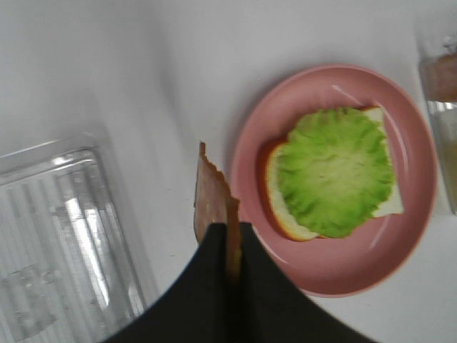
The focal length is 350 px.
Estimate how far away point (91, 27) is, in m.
0.293
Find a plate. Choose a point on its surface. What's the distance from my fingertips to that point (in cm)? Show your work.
Where the fingertips would meet: at (226, 248), depth ≈ 12.1 cm
Plate: at (332, 267), depth ≈ 33.7 cm
Ahead = object depth − fingertip depth = 33.7 − 12.1 = 21.6 cm
Right of the fingertips ≈ 10.0 cm
Down from the fingertips ≈ 7.5 cm
Straight-line distance = √(ahead² + right² + down²) = √(21.6² + 10.0² + 7.5²) = 25.0 cm
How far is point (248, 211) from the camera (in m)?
0.311
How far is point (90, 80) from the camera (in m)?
0.292
